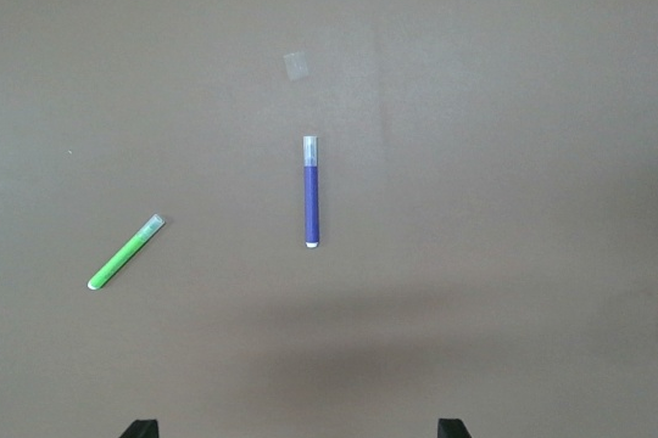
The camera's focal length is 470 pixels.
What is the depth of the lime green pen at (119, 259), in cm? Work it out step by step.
Actual span ≈ 13.2 cm
Edges: (90, 288), (161, 218)
Apparent span = sqrt((161 - 90)^2 + (288 - 218)^2) = 100 px
Distance from the camera = focal length * actual span / apparent span = 470 * 13.2 / 100 = 62.0 cm
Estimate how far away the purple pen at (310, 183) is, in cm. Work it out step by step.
Actual span ≈ 13.2 cm
Edges: (310, 136), (312, 247)
Apparent span = sqrt((312 - 310)^2 + (247 - 136)^2) = 111 px
Distance from the camera = focal length * actual span / apparent span = 470 * 13.2 / 111 = 55.9 cm
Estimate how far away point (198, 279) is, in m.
0.597
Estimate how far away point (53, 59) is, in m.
0.571
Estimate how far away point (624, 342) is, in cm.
56.2
